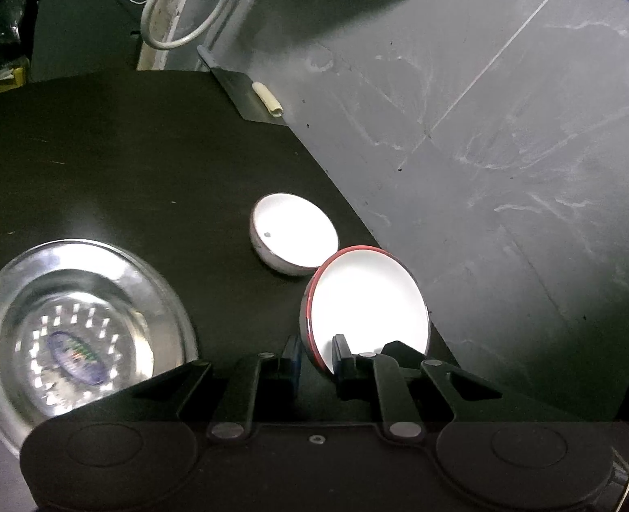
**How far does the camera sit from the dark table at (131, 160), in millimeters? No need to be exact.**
276 mm

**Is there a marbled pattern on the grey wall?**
Yes, the grey wall has pale, marble-like veins.

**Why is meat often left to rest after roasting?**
Resting helps the meat keep its juices when it is cut.

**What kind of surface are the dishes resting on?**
They are resting on a dark, nearly black tabletop.

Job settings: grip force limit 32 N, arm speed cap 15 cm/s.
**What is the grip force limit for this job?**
32 N

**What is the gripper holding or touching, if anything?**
The gripper's fingers are at the rim of a white bowl with a red edge.

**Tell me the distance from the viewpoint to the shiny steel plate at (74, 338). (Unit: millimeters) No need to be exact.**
156 mm

